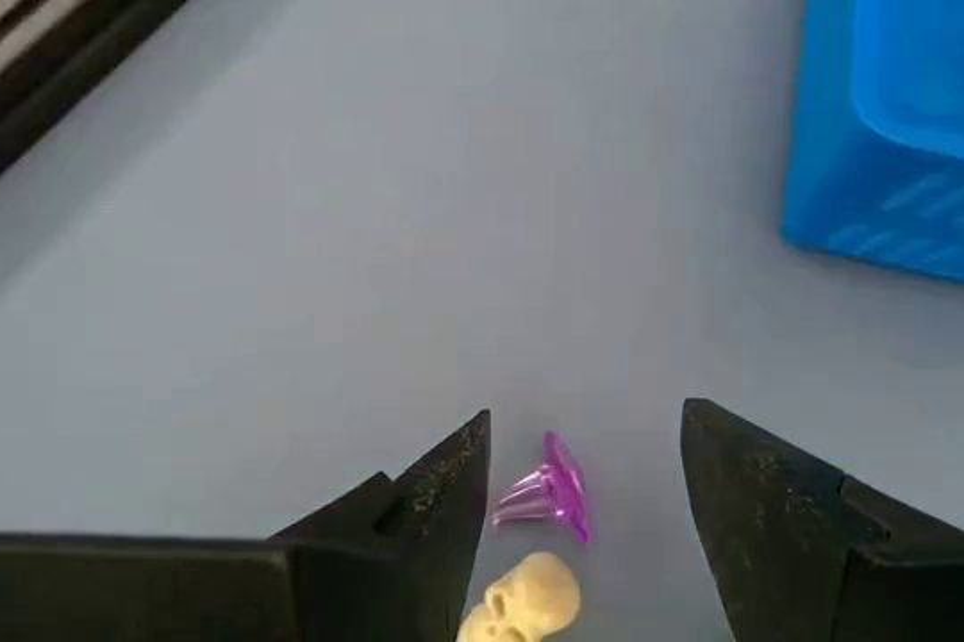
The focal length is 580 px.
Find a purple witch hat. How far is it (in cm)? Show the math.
Pixel: (547, 491)
Edge pixels: (543, 519), (558, 437)
Size in the image = sqrt((558 - 543)**2 + (519 - 437)**2) = 83 px
Real size ~ 1.8 cm
Distance = focal length * real size / size in the image = 580 * 1.8 / 83 = 12.6 cm
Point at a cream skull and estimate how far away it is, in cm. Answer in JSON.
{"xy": [523, 598], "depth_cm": 10.7}
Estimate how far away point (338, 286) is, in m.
0.140
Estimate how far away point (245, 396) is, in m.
0.131
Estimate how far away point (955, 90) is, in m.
0.159
